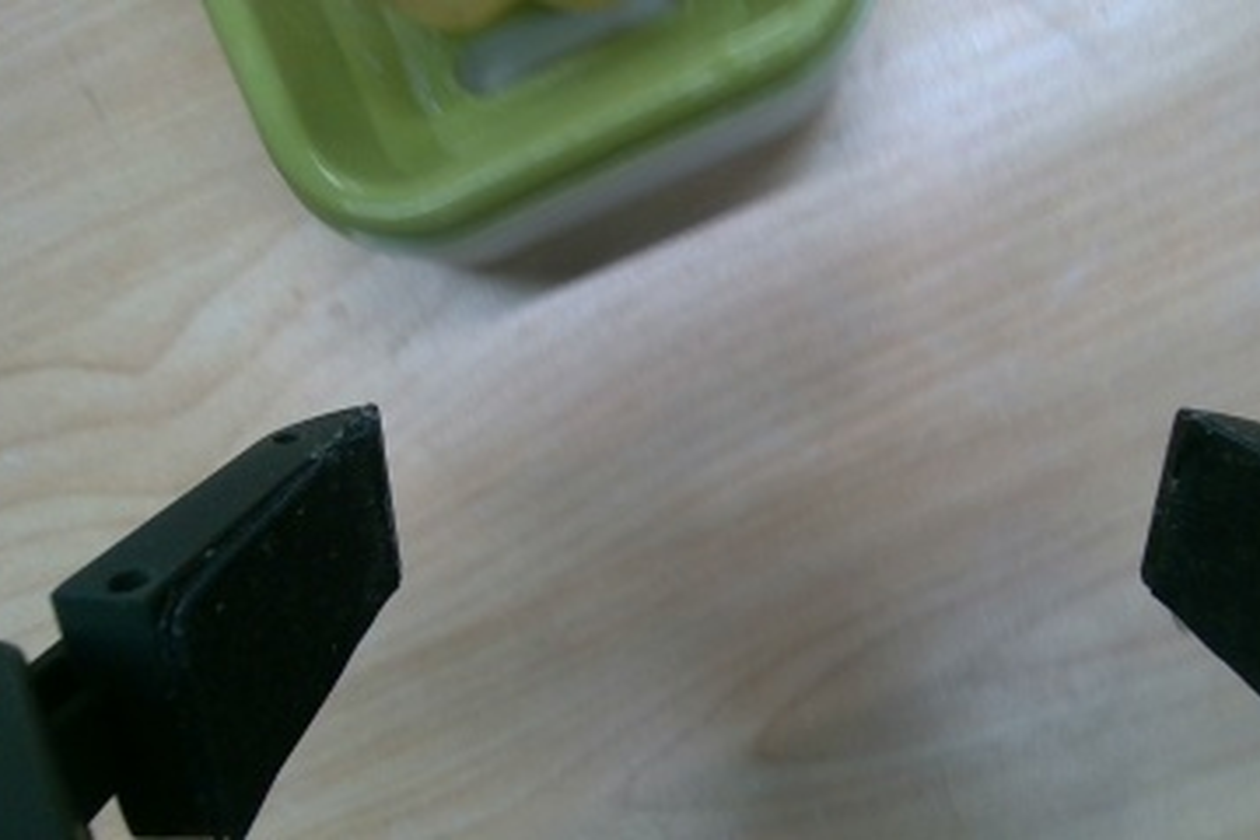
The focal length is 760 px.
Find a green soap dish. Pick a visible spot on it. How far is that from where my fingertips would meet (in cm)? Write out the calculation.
Where the fingertips would meet: pixel (757, 434), depth ≈ 11.2 cm
Green soap dish: pixel (656, 85), depth ≈ 10.1 cm
Forward = object depth - fingertip depth = 10.1 - 11.2 = -1.1 cm
Right of the fingertips ≈ -1.4 cm
Down from the fingertips ≈ -4.7 cm
Straight-line distance = √(forward² + right² + down²) = √((-1.1)² + (-1.4)² + (-4.7)²) = 5.0 cm
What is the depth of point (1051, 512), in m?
0.137
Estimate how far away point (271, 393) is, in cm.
14.9
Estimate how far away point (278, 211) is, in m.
0.145
